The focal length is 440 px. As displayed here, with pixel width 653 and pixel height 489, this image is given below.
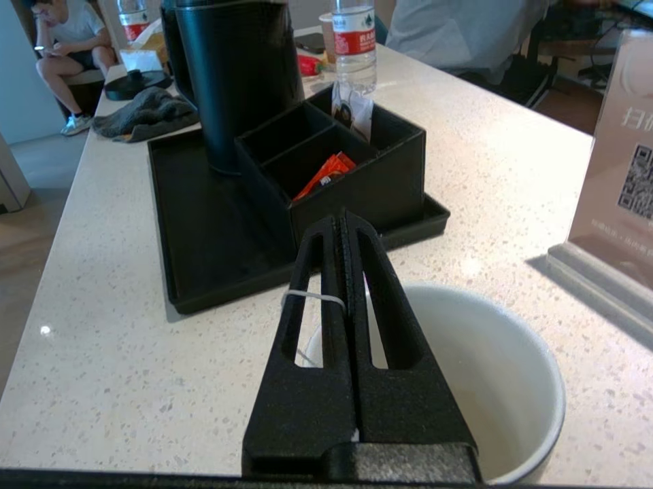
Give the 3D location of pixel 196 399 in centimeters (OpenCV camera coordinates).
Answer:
(-8.3, 9.9, 27.5)

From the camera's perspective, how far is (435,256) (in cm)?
36.4

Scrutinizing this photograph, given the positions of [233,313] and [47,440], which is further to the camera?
[233,313]

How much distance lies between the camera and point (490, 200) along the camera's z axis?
419 millimetres

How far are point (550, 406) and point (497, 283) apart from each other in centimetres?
19.4

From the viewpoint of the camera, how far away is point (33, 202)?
2358 millimetres

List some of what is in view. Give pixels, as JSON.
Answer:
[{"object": "thin pale string", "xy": [312, 295]}]

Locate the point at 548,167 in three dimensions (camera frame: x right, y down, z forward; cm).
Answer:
(22.4, -7.8, 45.4)

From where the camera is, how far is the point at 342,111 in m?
0.42

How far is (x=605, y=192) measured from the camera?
11.88 inches

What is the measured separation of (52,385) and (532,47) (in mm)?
1190

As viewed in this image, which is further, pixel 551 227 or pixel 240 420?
pixel 551 227

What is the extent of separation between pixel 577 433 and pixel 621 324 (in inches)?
3.61

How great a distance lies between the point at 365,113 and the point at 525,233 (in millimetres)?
169

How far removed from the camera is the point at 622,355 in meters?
0.27

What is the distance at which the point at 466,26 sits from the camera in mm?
1035

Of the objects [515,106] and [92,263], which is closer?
[92,263]

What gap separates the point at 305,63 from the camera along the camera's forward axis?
0.79 metres
